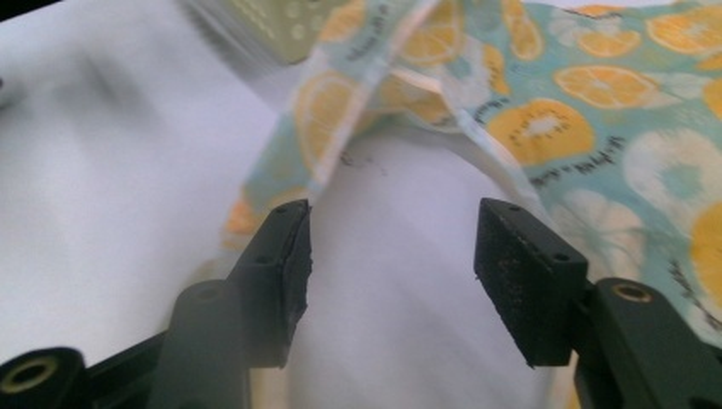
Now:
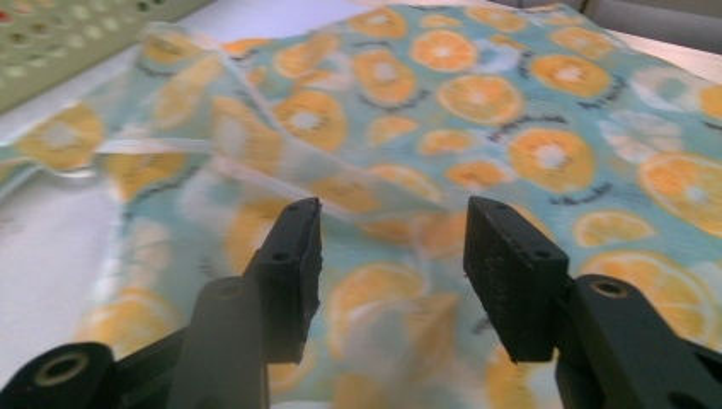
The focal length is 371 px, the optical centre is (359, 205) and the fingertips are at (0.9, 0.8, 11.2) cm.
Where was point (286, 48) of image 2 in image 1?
[653, 18]
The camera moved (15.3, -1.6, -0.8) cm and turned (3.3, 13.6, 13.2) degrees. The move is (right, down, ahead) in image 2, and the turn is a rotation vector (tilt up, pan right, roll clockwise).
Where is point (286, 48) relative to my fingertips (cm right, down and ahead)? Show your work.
Same point in image 1: (653, 18)
Lens distortion: small
Corrected for the turn = (653, 18) rotated by (-3.3, -13.6, -13.2) degrees = (487, 22)
Parallax in x = 487 - 286 = 201 px
Pixels from centre = 487 - 359 = 128 px
Depth = (focal length * move right - pixels from centre * move ahead) / parallax = (371 * 15.3 - 128 * (-0.8)) / 201 = (5676.3 - (-102.4)) / 201 = 5778.7 / 201 = 28.7 cm
Right of the camera = (x - centre x) * depth / focal length = (286 - 359) * 28.7 / 371 = -5.6 cm
Down from the camera = (y - centre y) * depth / focal length = (48 - 205) * 28.7 / 371 = -12.1 cm
From the fingertips = (right, down, depth) - fingertips = (-5.6, -12.1, 28.7) - (0.9, 0.8, 11.2) = (-6.5, -12.9, 17.5) cm
Would the fingertips close on that exact spot? no
